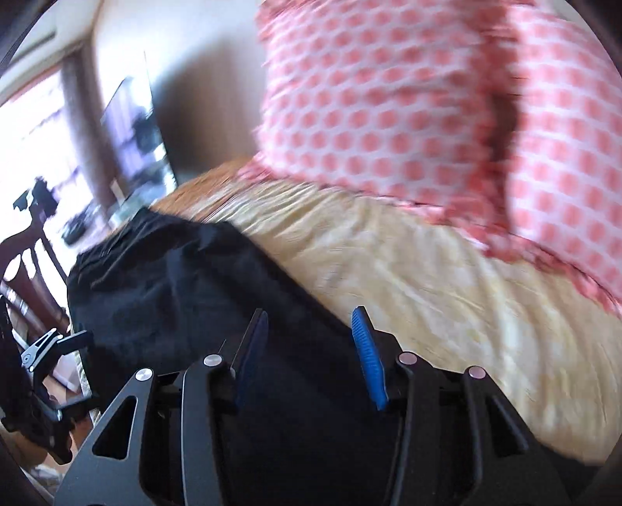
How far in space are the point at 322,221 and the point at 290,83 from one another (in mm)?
270

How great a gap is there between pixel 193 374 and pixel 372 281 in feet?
0.639

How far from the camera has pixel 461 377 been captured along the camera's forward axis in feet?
0.203

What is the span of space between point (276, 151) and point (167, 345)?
382 millimetres

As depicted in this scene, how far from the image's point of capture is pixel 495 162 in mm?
265

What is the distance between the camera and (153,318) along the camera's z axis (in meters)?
0.217

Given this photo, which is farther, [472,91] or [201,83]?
[201,83]

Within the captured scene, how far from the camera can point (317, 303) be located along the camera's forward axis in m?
0.215

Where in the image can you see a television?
[136,132]

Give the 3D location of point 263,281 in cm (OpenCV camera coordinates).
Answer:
(-4.6, 2.8, 23.0)

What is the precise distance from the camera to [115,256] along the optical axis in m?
0.296

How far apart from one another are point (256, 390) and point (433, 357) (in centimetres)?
14.1

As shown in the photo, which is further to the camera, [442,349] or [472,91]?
[472,91]

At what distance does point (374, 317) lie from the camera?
20.2 cm

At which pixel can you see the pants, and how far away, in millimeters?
(187, 296), 232 millimeters

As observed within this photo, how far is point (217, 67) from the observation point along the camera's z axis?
54.9cm

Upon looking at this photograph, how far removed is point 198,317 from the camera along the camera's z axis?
21.4 centimetres

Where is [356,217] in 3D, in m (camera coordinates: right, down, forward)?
(0.062, -0.048, 0.320)

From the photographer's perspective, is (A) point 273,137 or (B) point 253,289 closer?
(B) point 253,289

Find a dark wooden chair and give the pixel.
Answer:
(27,248)
